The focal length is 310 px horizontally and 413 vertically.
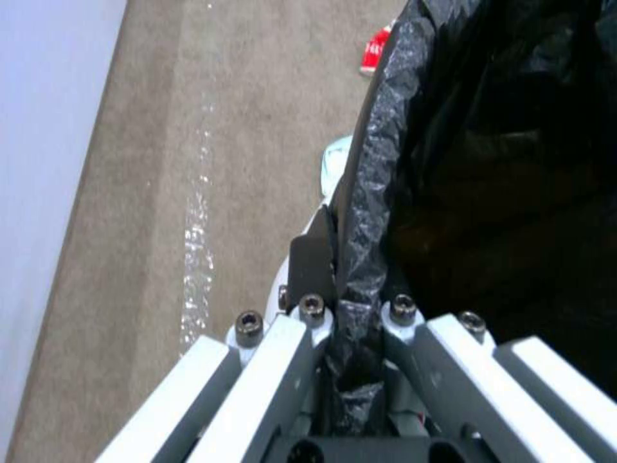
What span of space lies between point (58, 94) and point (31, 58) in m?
0.055

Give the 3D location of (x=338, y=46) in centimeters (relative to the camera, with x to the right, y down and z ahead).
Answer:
(7.7, -34.6, 78.2)

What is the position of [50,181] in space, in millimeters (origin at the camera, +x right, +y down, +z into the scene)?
(-413, -60, 499)

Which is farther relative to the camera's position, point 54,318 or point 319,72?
point 319,72

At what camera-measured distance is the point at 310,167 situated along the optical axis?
63.5 centimetres

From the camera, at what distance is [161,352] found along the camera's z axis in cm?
48.1

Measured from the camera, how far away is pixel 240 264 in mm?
546

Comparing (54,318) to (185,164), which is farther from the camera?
(185,164)

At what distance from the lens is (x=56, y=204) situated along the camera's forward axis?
511 millimetres

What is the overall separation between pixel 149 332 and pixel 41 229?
0.202 meters

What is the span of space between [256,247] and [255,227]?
0.106 ft

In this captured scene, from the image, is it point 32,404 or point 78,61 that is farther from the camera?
point 78,61

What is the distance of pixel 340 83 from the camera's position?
0.733 m

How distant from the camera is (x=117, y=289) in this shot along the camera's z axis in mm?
516

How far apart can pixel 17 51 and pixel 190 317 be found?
381 millimetres

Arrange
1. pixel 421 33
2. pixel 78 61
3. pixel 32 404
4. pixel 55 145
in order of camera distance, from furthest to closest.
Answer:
pixel 78 61 > pixel 55 145 > pixel 32 404 > pixel 421 33

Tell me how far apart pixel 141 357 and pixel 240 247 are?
0.200 metres

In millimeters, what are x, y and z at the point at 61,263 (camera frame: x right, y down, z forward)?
(-410, 40, 519)

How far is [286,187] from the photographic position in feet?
2.015

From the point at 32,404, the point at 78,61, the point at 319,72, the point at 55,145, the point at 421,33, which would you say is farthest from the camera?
the point at 319,72

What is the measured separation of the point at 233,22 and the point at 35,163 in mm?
508

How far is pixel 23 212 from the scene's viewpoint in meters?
0.447

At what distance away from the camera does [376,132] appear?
0.099 m
